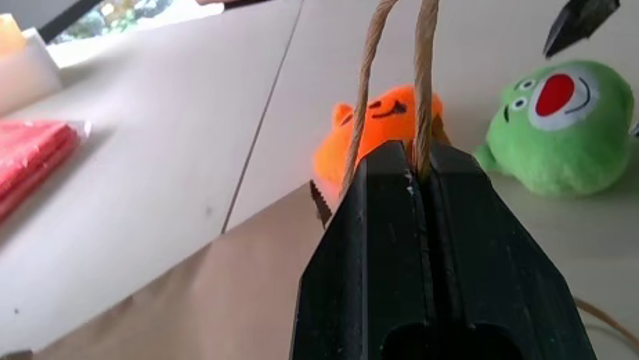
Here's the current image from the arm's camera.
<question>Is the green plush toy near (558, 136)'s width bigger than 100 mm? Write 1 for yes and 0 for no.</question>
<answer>0</answer>
